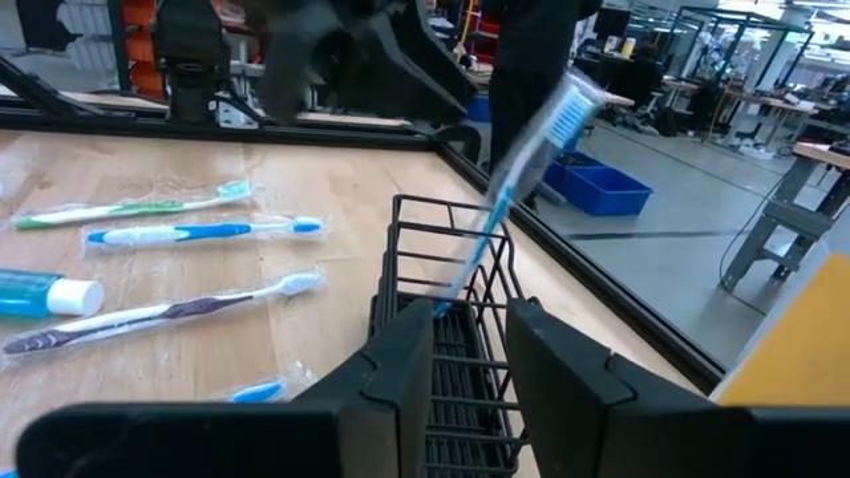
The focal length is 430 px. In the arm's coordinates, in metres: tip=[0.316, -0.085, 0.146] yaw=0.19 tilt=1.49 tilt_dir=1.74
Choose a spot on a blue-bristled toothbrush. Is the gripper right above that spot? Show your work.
Blue-bristled toothbrush: at (302, 226)
Going straight down, the gripper lands: below the picture
Offset right in the picture ~ -0.109 m
Offset up in the picture ~ 0.281 m
Picture right, in the arm's axes = (cos(yaw), sin(yaw)) = (cos(0.19), sin(0.19)) = (0.982, 0.189)
Picture up, in the arm's axes = (-sin(yaw), cos(yaw)) = (-0.189, 0.982)
Move = offset right * picture right + offset up * picture up = -0.109 * (0.982, 0.189) + 0.281 * (-0.189, 0.982) = (-0.160, 0.255) m
New position = tip + move = (0.316, -0.085) + (-0.160, 0.255) = (0.156, 0.170) m
Length of the move = sqrt((-0.160)**2 + 0.255**2) = 0.301 m
Lined up (within 0.02 m)? 0.301 >= 0.02, so no
